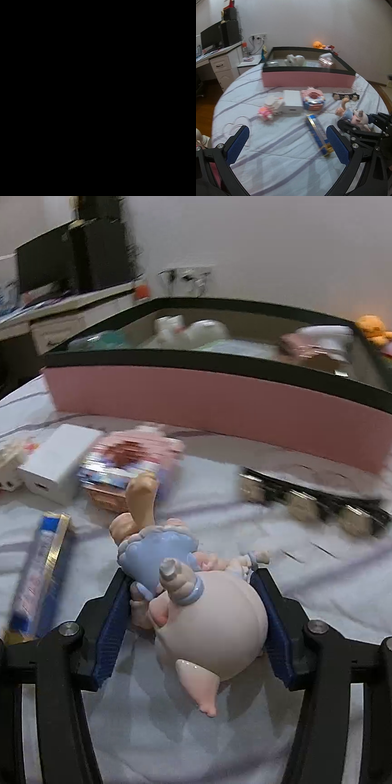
The additional distance from the camera to the surface at 249,24, beyond the desk at 218,66, is 11.7cm.
Of the pink block house at 312,98 and the surface at 359,70, the camera is farther from the surface at 359,70.
From the viewpoint of this photo, the white box at 292,101 is 18.0cm away.
